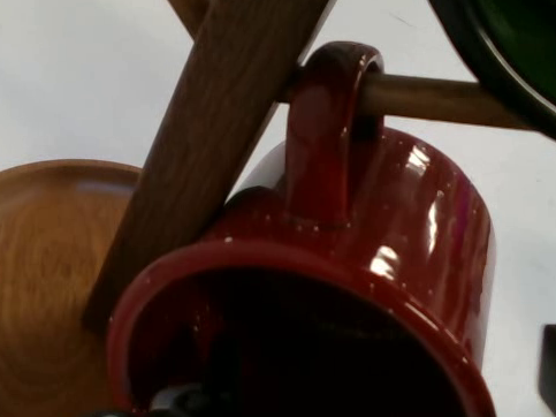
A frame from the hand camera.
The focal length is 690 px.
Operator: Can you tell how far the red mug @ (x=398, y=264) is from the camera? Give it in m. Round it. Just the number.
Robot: 0.16
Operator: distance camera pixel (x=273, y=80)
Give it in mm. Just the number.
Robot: 160
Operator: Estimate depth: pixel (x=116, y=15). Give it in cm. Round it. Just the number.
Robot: 41
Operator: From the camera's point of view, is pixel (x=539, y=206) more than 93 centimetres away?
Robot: No
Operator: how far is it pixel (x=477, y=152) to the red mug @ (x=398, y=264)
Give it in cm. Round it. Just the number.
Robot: 34
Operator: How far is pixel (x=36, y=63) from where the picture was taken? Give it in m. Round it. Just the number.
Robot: 0.35
